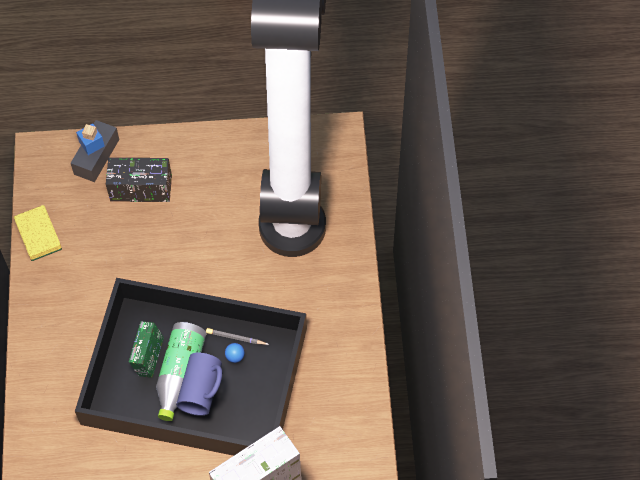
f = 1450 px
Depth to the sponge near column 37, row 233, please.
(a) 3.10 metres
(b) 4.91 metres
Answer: a
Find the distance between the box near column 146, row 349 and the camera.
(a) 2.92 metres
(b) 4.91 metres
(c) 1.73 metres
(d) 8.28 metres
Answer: a
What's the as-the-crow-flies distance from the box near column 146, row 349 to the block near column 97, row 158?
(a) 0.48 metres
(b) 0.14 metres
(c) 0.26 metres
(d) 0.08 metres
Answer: a
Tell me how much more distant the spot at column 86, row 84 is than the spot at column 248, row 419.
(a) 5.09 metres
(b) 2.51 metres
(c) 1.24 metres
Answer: c
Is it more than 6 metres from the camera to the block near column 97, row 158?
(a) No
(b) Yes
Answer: a
